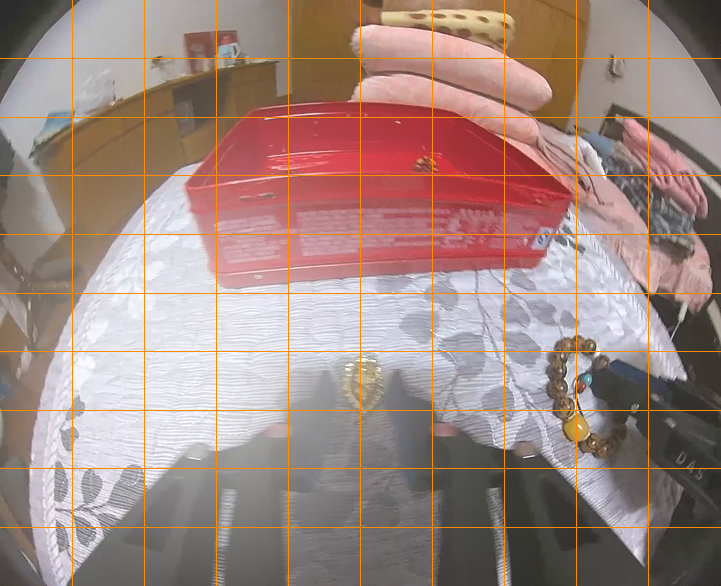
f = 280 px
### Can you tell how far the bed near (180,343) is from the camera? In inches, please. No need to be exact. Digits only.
5

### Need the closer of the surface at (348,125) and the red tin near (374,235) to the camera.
red tin near (374,235)

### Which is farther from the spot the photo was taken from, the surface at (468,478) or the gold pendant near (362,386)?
gold pendant near (362,386)

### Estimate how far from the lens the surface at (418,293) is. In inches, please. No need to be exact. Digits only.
6

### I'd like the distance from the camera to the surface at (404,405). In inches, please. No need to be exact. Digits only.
3

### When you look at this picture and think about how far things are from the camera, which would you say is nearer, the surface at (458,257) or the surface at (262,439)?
surface at (262,439)

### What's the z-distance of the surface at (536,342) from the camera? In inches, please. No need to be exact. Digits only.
6

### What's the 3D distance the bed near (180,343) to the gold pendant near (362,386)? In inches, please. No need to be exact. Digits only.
4

